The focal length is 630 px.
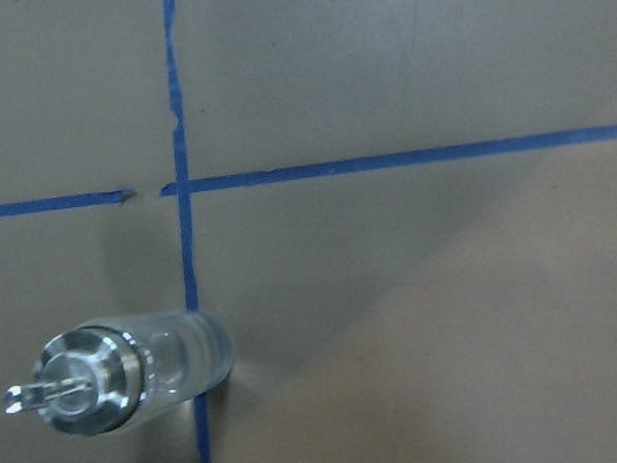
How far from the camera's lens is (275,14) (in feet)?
1.548

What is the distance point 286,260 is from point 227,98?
131 mm

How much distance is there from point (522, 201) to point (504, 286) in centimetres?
6.0

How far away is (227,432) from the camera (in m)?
0.451

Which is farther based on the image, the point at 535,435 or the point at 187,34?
the point at 187,34

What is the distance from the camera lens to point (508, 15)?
1.476 feet

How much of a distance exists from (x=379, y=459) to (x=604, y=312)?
0.589 feet

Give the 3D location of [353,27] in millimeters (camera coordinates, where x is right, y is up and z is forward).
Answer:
(33, 151, 463)

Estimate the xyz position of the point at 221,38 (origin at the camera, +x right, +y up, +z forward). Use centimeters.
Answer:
(-6.7, 14.8, 47.6)

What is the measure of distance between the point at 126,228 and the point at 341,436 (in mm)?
220

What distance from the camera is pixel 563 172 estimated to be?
0.437 metres

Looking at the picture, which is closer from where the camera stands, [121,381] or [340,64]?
[121,381]

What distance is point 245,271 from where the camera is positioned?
0.459 meters

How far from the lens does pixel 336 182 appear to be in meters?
0.456

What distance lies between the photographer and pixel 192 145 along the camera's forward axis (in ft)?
1.547

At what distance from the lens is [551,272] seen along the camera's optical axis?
43.3 cm

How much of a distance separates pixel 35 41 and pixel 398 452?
0.421m

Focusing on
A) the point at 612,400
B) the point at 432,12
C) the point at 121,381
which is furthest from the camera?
the point at 432,12

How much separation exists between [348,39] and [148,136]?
168 millimetres

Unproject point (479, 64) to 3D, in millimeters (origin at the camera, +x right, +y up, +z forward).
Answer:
(121, 119, 449)

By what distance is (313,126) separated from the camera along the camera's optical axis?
1.512 ft

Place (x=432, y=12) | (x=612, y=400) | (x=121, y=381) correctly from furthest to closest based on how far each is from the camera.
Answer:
(x=432, y=12) > (x=612, y=400) > (x=121, y=381)
